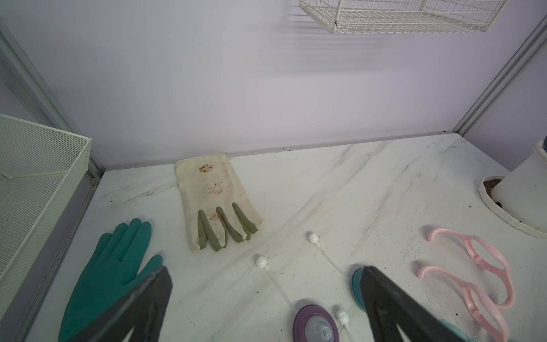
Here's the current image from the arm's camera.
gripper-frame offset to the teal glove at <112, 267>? Go 257 mm left, 190 mm down and 151 mm forward.
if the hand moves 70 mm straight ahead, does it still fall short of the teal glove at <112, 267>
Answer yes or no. yes
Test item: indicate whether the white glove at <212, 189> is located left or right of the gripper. Confirmed: left.
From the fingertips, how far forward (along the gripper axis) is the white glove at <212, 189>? About 314 mm along the axis.
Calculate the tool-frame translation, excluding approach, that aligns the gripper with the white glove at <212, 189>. Go 130 mm left and 154 mm down.
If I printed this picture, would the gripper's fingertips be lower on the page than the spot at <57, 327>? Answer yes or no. No.
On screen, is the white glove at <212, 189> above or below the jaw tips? In the image, the white glove at <212, 189> is above the jaw tips.
